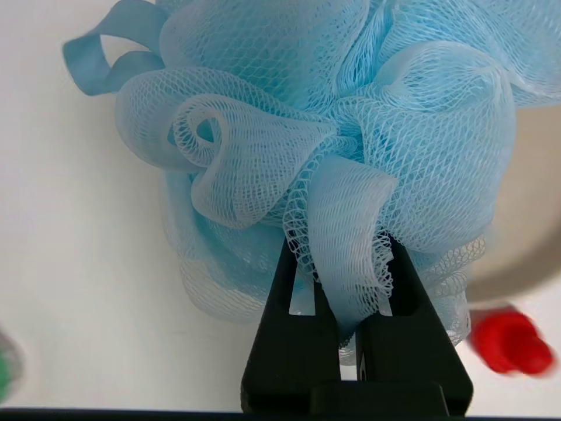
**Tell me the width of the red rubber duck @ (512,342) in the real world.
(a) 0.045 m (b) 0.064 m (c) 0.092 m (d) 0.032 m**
a

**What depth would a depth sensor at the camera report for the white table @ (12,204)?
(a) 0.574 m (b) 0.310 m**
b

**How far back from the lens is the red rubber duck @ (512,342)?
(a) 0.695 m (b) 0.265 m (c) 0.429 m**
b

